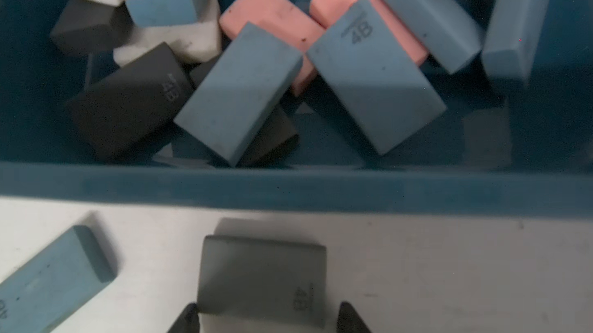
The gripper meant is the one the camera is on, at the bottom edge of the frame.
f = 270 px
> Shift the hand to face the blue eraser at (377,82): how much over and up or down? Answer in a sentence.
Translate 3.6 cm right and 7.0 cm up.
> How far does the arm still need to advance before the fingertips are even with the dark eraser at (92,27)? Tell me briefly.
4.5 cm from the fingertips.
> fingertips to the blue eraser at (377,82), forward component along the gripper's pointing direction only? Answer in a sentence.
The blue eraser at (377,82) is 2.8 cm ahead.
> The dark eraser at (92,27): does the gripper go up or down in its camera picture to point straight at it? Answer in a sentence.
Camera frame says up.
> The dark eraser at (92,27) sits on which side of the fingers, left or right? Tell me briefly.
Going by the photo, left.
